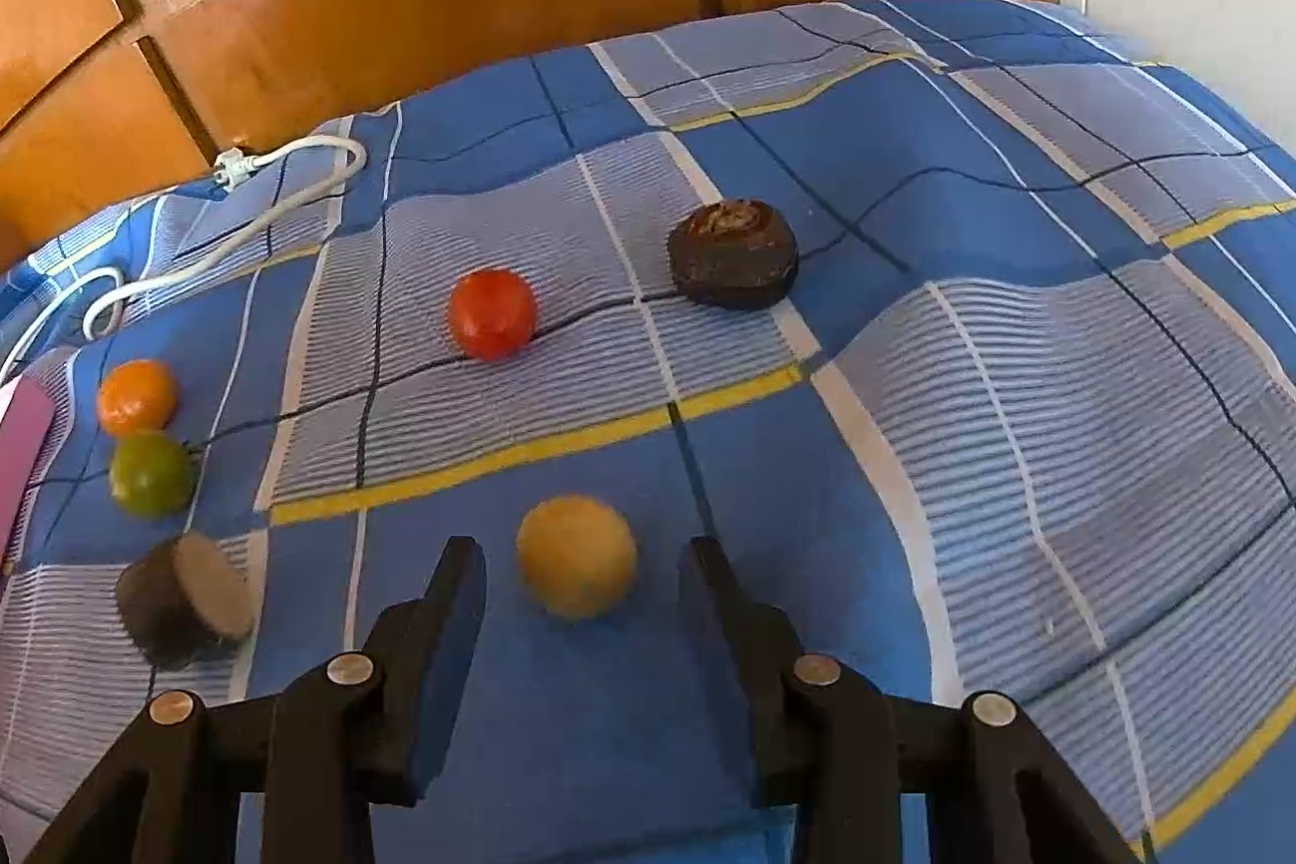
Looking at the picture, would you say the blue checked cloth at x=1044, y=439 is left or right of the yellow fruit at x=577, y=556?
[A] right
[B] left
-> [A] right
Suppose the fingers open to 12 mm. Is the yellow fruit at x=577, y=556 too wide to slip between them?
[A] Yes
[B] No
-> [A] Yes
